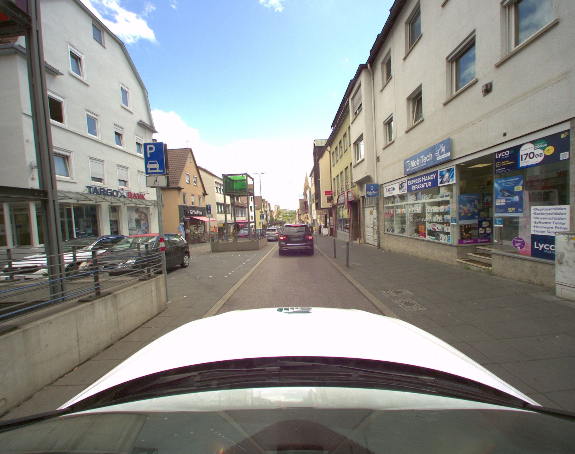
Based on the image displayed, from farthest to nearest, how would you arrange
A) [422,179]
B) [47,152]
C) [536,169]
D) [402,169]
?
[402,169] > [422,179] > [536,169] > [47,152]

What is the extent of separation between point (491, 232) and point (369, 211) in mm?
7284

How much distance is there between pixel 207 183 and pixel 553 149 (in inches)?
1432

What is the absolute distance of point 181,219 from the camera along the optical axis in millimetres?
24000

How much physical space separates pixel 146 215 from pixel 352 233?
56.9ft

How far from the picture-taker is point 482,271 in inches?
212

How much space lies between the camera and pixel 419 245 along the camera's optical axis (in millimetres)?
7986

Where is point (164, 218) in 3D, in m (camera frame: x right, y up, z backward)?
(-13.88, 0.83, -23.42)

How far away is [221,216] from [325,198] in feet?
63.4

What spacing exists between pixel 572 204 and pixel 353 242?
13013 millimetres

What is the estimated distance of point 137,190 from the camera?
1734 cm

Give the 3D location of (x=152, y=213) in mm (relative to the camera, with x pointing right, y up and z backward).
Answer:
(-12274, 1088, -19007)

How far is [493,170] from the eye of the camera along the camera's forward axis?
4.96m

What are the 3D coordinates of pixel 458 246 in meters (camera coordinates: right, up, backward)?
(4.81, -0.59, -6.19)

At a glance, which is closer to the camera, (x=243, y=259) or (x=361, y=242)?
(x=243, y=259)

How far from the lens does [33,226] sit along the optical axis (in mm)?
12942

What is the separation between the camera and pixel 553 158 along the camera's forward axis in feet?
12.6

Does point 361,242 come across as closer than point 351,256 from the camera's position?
No

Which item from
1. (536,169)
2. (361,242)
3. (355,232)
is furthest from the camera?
(355,232)

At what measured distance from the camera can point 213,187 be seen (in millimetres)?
34858

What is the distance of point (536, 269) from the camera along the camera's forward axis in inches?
164

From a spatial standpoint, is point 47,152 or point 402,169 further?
point 402,169

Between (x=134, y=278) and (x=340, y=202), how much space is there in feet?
57.2
